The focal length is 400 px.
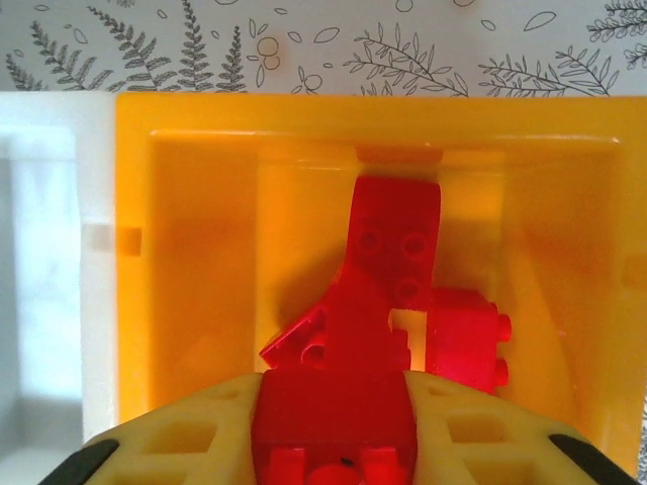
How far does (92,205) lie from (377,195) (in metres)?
0.087

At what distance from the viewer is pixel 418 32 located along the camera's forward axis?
0.503ft

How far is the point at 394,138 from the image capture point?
0.280ft

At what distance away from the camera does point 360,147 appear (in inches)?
3.70

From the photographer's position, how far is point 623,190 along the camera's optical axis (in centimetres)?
8.0

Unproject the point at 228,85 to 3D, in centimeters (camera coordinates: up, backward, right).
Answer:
(6.6, -16.6, -4.1)

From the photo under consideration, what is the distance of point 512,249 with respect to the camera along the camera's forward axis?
142 millimetres

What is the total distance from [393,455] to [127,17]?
0.639ft

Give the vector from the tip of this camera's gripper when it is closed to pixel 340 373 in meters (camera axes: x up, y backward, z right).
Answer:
(0.007, 0.006, 0.002)

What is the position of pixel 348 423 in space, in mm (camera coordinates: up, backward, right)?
(-34, -74, 4)

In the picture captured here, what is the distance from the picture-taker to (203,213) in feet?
0.385

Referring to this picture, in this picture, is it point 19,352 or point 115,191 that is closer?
point 115,191

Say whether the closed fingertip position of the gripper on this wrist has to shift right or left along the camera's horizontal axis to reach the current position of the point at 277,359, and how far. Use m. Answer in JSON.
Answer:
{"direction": "left", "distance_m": 0.018}

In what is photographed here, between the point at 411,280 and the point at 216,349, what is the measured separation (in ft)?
0.224

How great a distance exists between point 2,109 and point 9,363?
150 millimetres

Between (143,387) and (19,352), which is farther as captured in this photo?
(19,352)

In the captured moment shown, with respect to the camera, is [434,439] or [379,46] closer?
[434,439]

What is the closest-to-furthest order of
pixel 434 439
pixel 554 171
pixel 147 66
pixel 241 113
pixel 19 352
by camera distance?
pixel 434 439
pixel 241 113
pixel 554 171
pixel 147 66
pixel 19 352

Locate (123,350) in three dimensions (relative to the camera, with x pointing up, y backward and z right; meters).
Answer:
(-0.027, -0.096, -0.050)

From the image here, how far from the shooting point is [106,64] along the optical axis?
173 millimetres

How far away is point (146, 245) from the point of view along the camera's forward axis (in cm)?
9.3

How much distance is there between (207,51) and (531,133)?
0.139 metres

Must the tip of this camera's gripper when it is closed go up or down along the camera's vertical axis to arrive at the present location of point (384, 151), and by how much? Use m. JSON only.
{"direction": "up", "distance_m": 0.058}

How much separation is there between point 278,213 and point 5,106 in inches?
3.69

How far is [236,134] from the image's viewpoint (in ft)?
0.290

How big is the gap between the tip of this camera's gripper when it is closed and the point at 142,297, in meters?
0.051

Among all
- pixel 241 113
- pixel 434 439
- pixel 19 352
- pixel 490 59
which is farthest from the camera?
pixel 19 352
